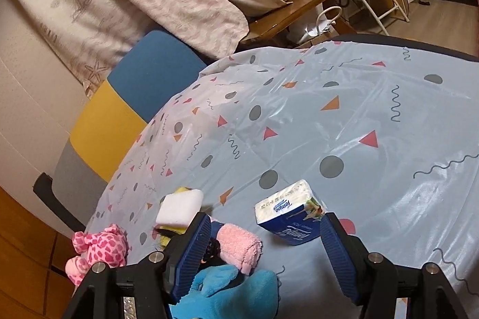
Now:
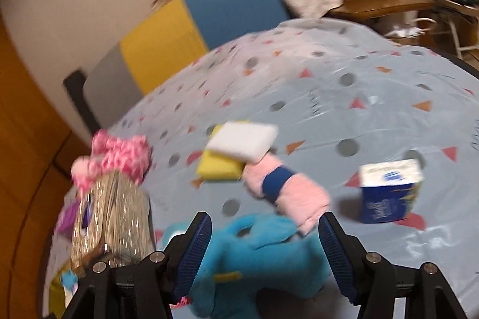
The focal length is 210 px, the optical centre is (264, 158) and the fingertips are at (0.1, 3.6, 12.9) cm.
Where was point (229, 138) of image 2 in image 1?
[168, 211]
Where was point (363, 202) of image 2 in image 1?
[273, 233]
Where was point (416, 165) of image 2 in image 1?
[305, 184]
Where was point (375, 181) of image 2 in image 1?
[268, 215]
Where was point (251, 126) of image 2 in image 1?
[182, 193]
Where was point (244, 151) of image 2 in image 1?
[180, 219]
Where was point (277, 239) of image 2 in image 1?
[220, 286]
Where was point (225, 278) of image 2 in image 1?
out of view
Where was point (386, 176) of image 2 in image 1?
[276, 207]
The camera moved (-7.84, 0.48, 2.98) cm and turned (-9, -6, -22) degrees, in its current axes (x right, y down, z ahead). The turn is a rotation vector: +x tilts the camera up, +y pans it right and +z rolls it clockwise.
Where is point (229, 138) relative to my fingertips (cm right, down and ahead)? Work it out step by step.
In image 1: (168, 211)
Lens distortion: too large to triangulate
Estimated depth: about 29.0 cm
Right of the camera = (x - centre x) * depth / focal length = (229 - 264) * 29.0 / 210 = -4.8 cm
Down from the camera = (y - centre y) * depth / focal length = (138 - 158) * 29.0 / 210 = -2.8 cm
Offset = (right, down, depth) - fingertips = (-4.8, -2.8, 29.0) - (0.1, 3.6, 12.9) = (-4.9, -6.4, 16.1) cm
Would the fingertips close on that exact spot? no
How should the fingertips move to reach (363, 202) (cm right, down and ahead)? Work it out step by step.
In image 1: (273, 233)
Lens distortion: too large to triangulate
Estimated depth: about 16.6 cm
Right of the camera: about 8.6 cm
Down from the camera: about 3.7 cm
Offset = (right, down, depth) - fingertips = (8.6, 3.7, 16.6) - (0.1, 3.6, 12.9) = (8.5, 0.1, 3.7) cm
Would the fingertips close on that exact spot? no
